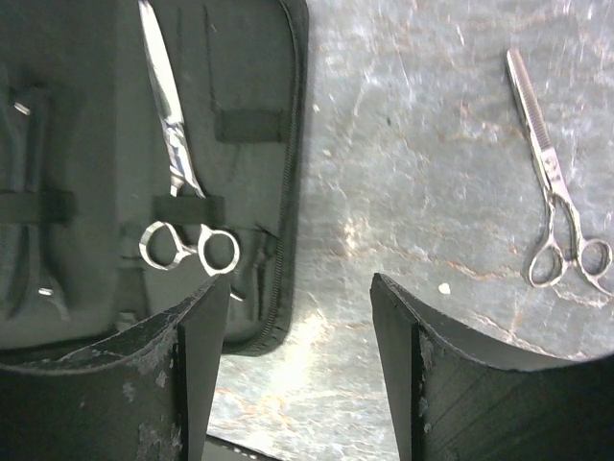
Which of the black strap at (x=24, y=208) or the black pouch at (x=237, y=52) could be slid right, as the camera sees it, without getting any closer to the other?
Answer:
The black pouch
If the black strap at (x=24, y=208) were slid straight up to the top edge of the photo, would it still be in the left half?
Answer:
Yes
